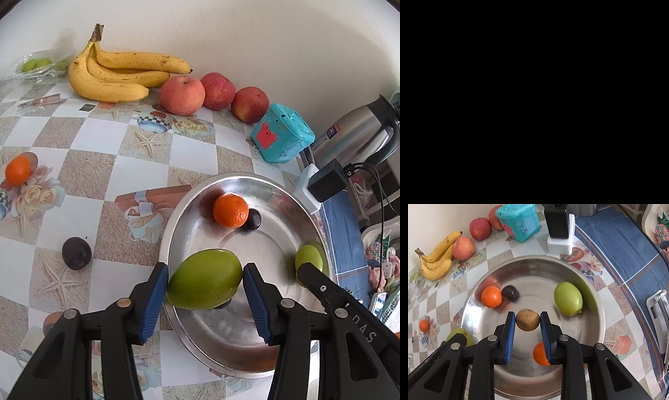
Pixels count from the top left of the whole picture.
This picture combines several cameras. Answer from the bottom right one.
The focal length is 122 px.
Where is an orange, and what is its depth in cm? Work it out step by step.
Location: (491, 297)
Edges: (491, 285), (491, 308)
Apparent size = 308 - 285 = 23 px
True size ≈ 4.0 cm
Distance from the camera = focal length × true size / apparent size = 122 × 4.0 / 23 = 21.2 cm
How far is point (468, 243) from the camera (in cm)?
30.2
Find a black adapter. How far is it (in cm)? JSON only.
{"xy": [556, 220], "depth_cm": 18.1}
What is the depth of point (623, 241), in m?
0.204
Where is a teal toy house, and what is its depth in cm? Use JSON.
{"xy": [519, 220], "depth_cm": 23.6}
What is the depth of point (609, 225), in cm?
23.8
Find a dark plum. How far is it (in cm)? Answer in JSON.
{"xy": [509, 293], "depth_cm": 21.0}
